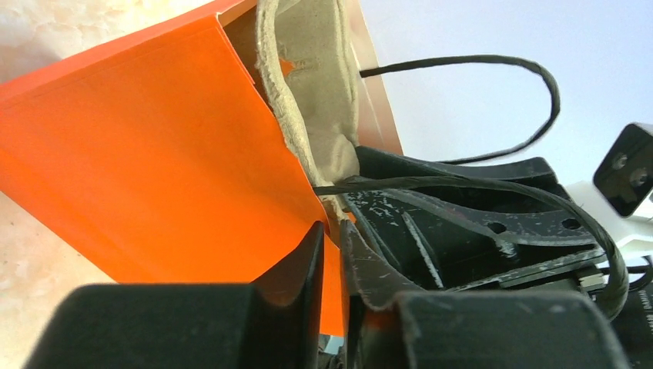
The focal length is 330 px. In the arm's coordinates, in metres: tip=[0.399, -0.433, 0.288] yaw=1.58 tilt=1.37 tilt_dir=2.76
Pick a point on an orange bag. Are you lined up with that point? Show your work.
Orange bag: pixel (150, 165)
Where the gripper would land if lowered straight down: (231, 234)
Error right in the picture ≈ -0.039 m
Error up in the picture ≈ 0.029 m
Picture right, in the arm's axes = (cos(yaw), sin(yaw)) = (cos(1.58), sin(1.58)) = (-0.009, 1.000)
Picture up, in the arm's axes = (-sin(yaw), cos(yaw)) = (-1.000, -0.009)
Move = error right * picture right + error up * picture up = -0.039 * (-0.009, 1.000) + 0.029 * (-1.000, -0.009) = (-0.029, -0.039) m
Goal = tip + move = (0.399, -0.433) + (-0.029, -0.039) = (0.370, -0.472) m
Distance to move = sqrt((-0.029)^2 + (-0.039)^2) = 0.049 m
Lined up (within 0.02 m)? 0.049 >= 0.02, so no
